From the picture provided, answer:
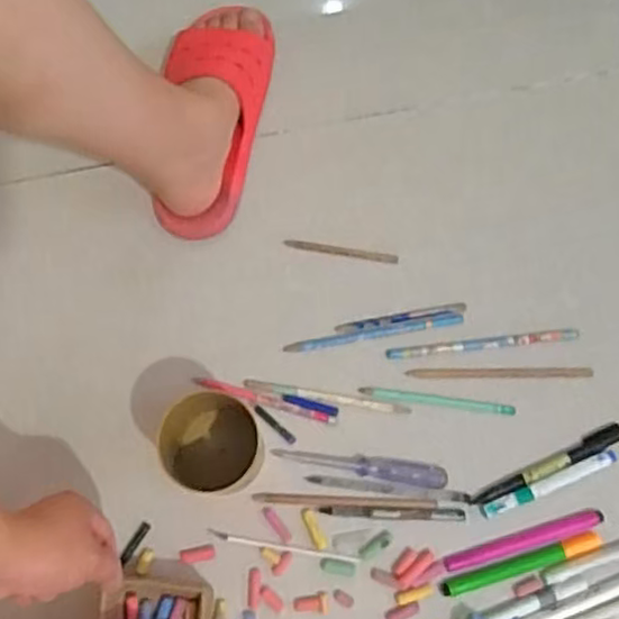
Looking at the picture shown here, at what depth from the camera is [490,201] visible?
28.64 inches

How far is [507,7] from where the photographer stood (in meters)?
0.80

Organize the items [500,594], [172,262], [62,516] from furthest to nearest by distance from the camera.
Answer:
[172,262] → [500,594] → [62,516]

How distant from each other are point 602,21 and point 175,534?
672mm

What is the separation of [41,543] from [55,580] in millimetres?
28

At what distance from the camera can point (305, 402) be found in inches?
26.27

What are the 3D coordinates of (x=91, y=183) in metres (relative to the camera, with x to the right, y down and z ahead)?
(-0.213, -0.123, 0.724)

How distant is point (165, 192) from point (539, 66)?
1.332 feet

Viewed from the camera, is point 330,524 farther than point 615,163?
No

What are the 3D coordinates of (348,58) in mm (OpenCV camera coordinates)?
(41, -262, 774)

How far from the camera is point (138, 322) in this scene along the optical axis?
2.284 feet

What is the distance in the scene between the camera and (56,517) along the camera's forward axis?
49.2cm

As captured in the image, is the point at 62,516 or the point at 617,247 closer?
the point at 62,516

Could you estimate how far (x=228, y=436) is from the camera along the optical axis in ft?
2.18

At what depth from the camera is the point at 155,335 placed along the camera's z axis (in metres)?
0.69

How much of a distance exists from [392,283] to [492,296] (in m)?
0.09

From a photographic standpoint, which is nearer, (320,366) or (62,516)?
(62,516)

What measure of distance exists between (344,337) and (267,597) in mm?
232

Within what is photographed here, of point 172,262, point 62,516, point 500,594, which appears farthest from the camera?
point 172,262

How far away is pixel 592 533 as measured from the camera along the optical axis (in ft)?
2.11

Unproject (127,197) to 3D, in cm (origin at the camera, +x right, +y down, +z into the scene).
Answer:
(-17.6, -10.9, 71.8)

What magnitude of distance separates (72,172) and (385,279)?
1.058 ft

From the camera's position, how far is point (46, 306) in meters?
0.70
